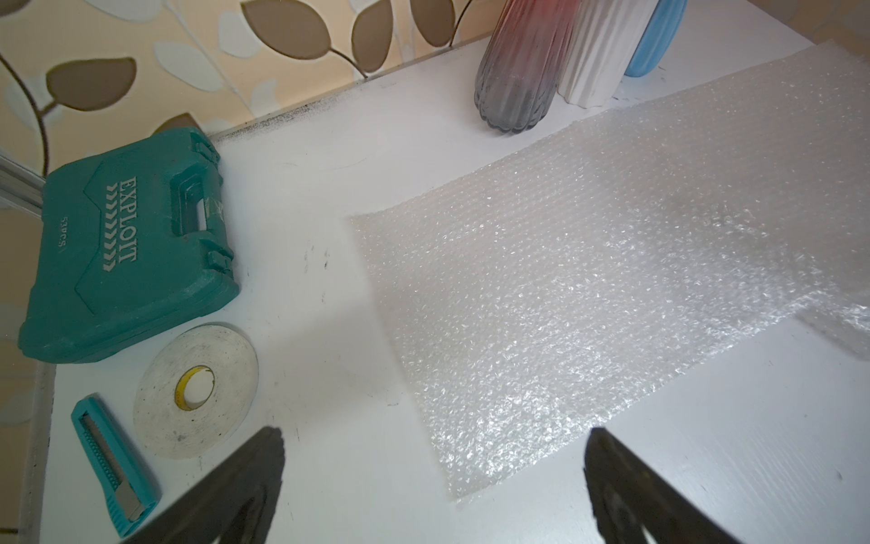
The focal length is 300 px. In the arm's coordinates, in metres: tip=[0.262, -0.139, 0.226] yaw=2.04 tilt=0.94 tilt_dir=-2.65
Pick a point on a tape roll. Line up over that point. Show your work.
Tape roll: pixel (176, 429)
Going straight down, the gripper lands at: (442, 437)
Offset right in the image: about -0.262 m
Offset up in the image: about 0.006 m
Image right, in the arm's axes = (cos(yaw), sin(yaw)) = (cos(2.04), sin(2.04)) = (-0.452, 0.892)
Image up, in the arm's axes = (-sin(yaw), cos(yaw)) = (-0.892, -0.452)
Move = offset right * image right + offset up * image up = -0.262 * (-0.452, 0.892) + 0.006 * (-0.892, -0.452) = (0.113, -0.236) m
Target = tip + move = (0.262, -0.139) + (0.113, -0.236) = (0.375, -0.375) m
Distance to move = sqrt(0.113^2 + (-0.236)^2) = 0.262 m
Lined up to begin with (within 0.02 m)? 0.262 >= 0.02, so no
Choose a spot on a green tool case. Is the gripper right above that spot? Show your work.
Green tool case: pixel (134, 273)
Going straight down, the gripper lands at: (442, 437)
Offset right in the image: about -0.320 m
Offset up in the image: about 0.144 m
Image right, in the arm's axes = (cos(yaw), sin(yaw)) = (cos(2.04), sin(2.04)) = (-0.452, 0.892)
Image up, in the arm's axes = (-sin(yaw), cos(yaw)) = (-0.892, -0.452)
Move = offset right * image right + offset up * image up = -0.320 * (-0.452, 0.892) + 0.144 * (-0.892, -0.452) = (0.016, -0.351) m
Target = tip + move = (0.262, -0.139) + (0.016, -0.351) = (0.278, -0.490) m
Distance to move = sqrt(0.016^2 + (-0.351)^2) = 0.351 m
Lined up (within 0.02 m)? 0.351 >= 0.02, so no
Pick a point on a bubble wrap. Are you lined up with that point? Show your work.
Bubble wrap: pixel (593, 263)
Going straight down, the gripper lands at: (442, 437)
Offset right in the image: about 0.174 m
Offset up in the image: about 0.161 m
Image right, in the arm's axes = (cos(yaw), sin(yaw)) = (cos(2.04), sin(2.04)) = (-0.452, 0.892)
Image up, in the arm's axes = (-sin(yaw), cos(yaw)) = (-0.892, -0.452)
Move = offset right * image right + offset up * image up = 0.174 * (-0.452, 0.892) + 0.161 * (-0.892, -0.452) = (-0.222, 0.082) m
Target = tip + move = (0.262, -0.139) + (-0.222, 0.082) = (0.040, -0.057) m
Distance to move = sqrt((-0.222)^2 + 0.082^2) = 0.237 m
Lined up (within 0.02 m)? 0.237 >= 0.02, so no
